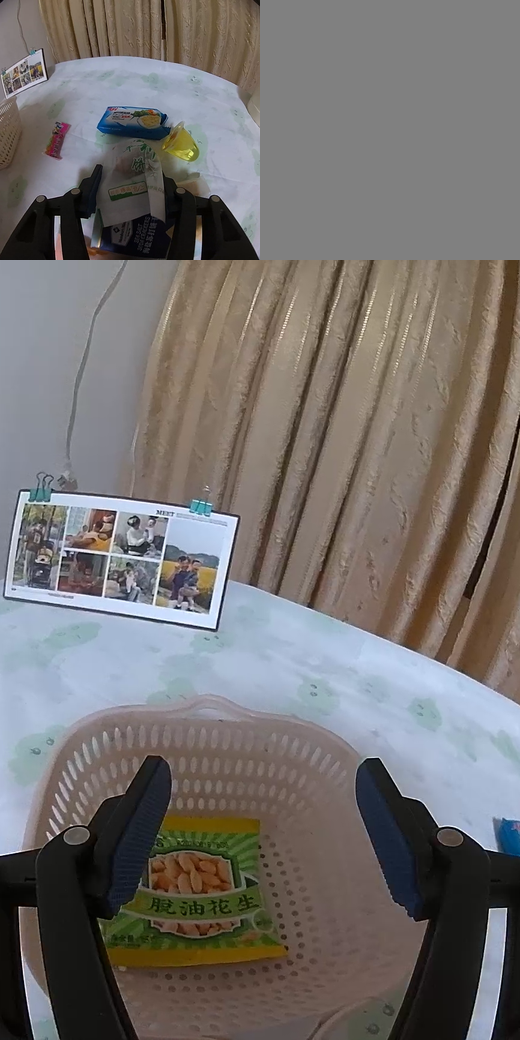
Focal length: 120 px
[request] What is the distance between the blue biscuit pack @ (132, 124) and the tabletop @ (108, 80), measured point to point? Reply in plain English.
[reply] Best guess: 19.0 centimetres.
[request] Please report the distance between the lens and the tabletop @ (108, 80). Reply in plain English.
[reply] Looks like 29.2 centimetres.
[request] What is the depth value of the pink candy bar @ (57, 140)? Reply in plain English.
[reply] 16.0 centimetres.
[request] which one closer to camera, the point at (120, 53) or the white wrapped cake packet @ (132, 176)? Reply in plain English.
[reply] That's the white wrapped cake packet @ (132, 176).
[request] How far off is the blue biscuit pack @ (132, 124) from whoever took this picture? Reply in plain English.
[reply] Roughly 15.7 centimetres.
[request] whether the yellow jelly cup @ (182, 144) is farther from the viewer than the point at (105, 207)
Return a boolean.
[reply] true
